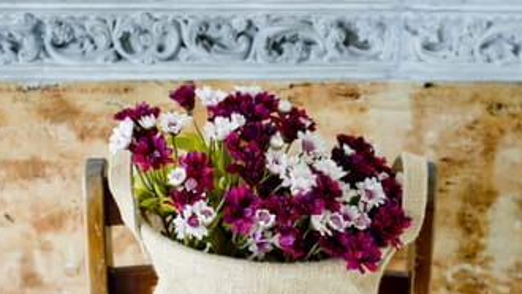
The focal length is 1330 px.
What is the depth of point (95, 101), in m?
1.744
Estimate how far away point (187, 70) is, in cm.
172.0
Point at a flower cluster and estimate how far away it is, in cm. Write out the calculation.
Location: (258, 179)
Edges: (113, 135), (407, 226)
Apparent size = sqrt((407 - 113)**2 + (226 - 135)**2) = 308 px
Physical size ~ 31.3 cm
Distance from the camera = focal length * physical size / apparent size = 1330 * 31.3 / 308 = 135.2 cm
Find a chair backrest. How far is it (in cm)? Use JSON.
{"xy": [144, 278], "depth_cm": 160.8}
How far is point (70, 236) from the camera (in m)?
1.826
